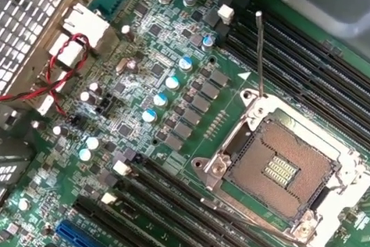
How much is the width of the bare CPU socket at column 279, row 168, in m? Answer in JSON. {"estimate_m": 0.058}
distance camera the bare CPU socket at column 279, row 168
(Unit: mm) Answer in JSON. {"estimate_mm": 206}
